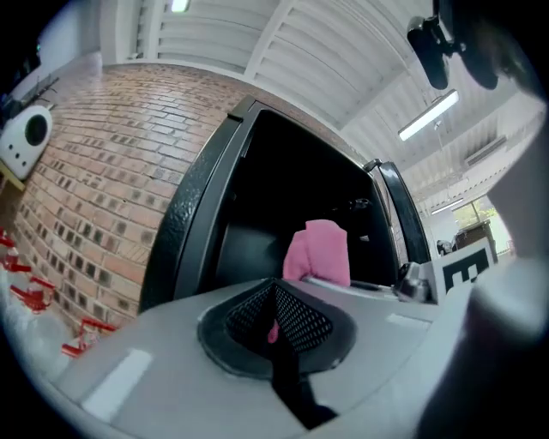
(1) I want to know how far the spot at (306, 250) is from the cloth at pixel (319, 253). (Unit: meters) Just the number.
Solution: 0.015
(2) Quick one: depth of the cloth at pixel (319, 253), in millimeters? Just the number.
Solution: 135
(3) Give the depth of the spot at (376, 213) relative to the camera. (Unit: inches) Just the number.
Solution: 10.2
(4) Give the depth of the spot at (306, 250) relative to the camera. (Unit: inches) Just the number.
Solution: 5.6
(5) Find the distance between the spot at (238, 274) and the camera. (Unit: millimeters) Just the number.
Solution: 350
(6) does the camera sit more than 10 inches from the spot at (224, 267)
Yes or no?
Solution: Yes
